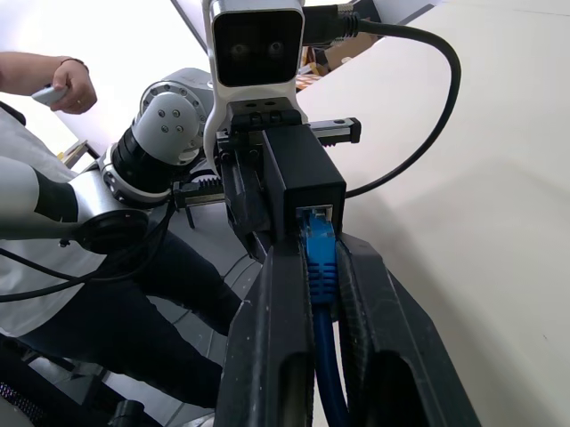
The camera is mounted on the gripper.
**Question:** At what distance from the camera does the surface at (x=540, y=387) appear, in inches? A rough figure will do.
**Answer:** 6 inches

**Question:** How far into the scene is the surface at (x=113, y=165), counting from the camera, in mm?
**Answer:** 281 millimeters

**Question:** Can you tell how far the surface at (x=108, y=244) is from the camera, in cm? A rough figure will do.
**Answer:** 31 centimeters

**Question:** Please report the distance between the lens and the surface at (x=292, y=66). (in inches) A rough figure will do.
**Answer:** 6 inches

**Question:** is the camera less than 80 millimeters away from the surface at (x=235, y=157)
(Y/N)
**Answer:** N

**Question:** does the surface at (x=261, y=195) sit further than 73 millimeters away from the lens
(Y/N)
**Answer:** Y

